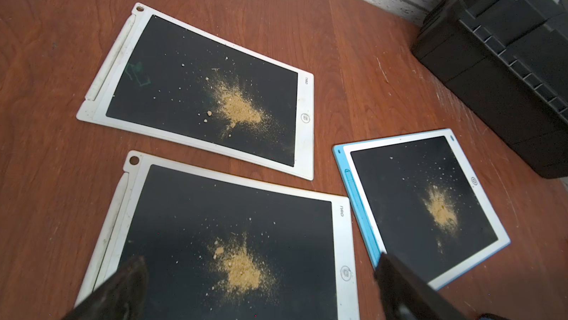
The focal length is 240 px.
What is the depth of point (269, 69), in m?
0.33
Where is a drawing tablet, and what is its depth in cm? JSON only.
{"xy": [424, 212], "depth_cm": 33.3}
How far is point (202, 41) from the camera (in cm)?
30.7
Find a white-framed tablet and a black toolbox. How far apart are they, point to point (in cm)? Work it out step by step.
White-framed tablet: at (180, 86), depth: about 27.1 cm
Black toolbox: at (509, 42), depth: about 40.2 cm
Difference across the image: about 51.6 cm
Depth difference = 40.2 - 27.1 = 13.1 cm
Distance = sqrt(difference across the image^2 + depth difference^2) = sqrt(51.6^2 + 13.1^2) = 53.2 cm
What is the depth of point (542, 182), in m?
0.49
